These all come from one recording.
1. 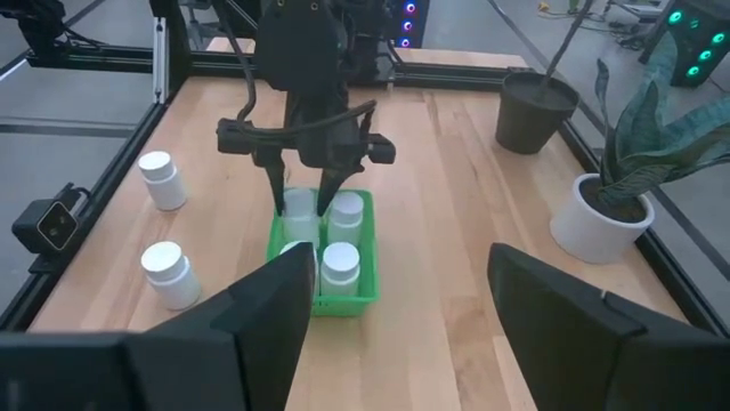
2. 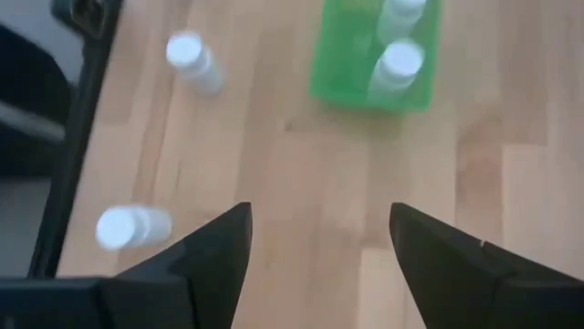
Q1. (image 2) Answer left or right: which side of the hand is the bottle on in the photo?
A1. left

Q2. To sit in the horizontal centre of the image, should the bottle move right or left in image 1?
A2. right

